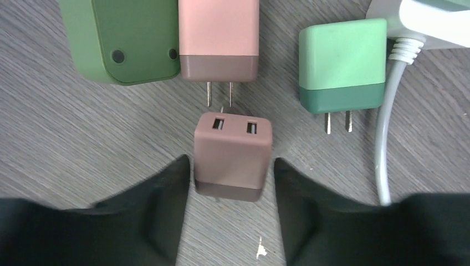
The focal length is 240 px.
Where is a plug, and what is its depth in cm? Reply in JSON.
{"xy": [219, 23], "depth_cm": 11.6}
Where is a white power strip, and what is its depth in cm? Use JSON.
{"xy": [420, 21], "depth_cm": 10.9}
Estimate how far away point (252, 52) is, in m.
0.12
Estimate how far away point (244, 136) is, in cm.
11.3
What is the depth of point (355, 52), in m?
0.12
